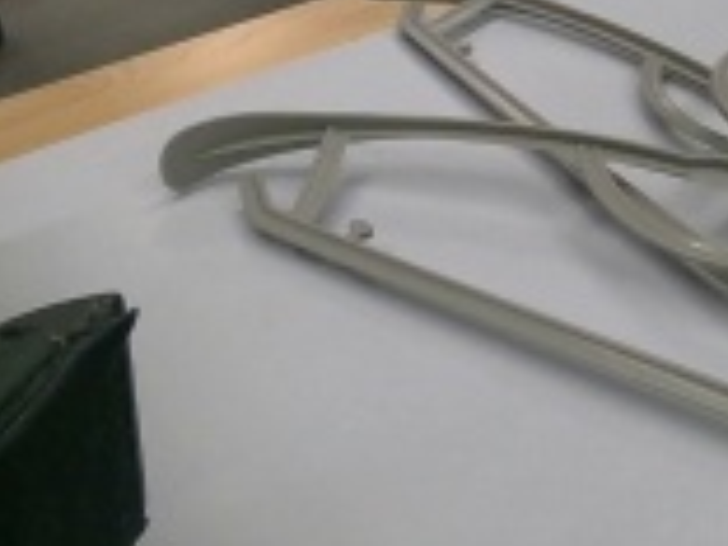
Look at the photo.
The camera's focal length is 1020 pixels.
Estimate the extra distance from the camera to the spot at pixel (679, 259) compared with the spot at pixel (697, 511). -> The gap is 8.7 centimeters.
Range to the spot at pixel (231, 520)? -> It's 29.6 centimeters away.
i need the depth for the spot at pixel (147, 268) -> Depth: 39.1 centimeters.
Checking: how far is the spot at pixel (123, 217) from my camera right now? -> It's about 41.9 centimeters away.
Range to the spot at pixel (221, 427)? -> The camera is 32.4 centimeters from the spot at pixel (221, 427).
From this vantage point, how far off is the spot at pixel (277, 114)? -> Around 44.6 centimeters.
